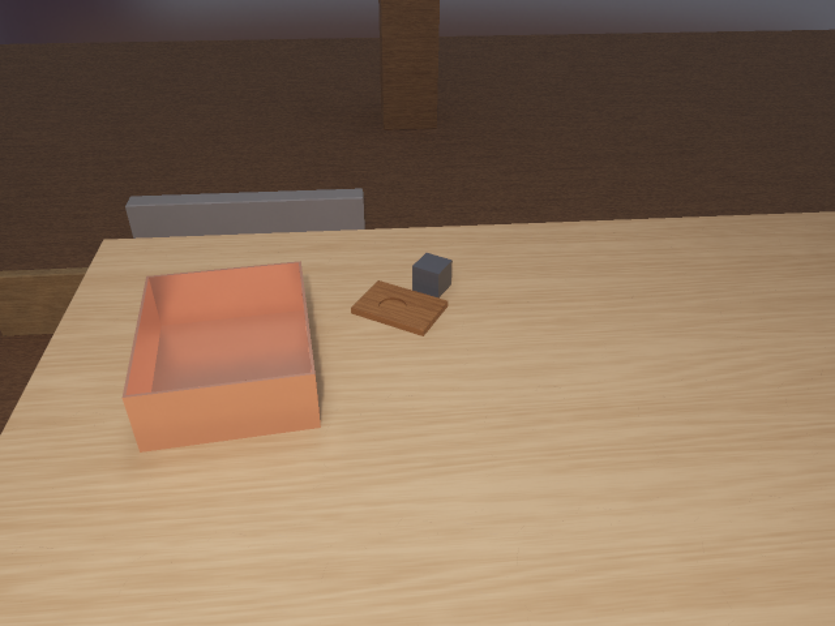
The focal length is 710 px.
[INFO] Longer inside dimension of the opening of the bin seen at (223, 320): 0.194 m
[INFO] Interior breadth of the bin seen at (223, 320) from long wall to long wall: 0.165 m
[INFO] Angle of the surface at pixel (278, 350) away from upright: 90 degrees
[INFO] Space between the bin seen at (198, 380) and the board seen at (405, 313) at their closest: 0.052 m
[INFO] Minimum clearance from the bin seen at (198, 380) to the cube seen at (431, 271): 0.134 m
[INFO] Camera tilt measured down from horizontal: 36 degrees
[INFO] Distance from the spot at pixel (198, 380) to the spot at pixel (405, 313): 0.244 m
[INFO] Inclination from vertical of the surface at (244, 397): 0 degrees
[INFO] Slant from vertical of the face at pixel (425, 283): 0 degrees
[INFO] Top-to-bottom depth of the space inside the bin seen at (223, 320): 0.067 m
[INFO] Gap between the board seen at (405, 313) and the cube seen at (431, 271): 0.009 m
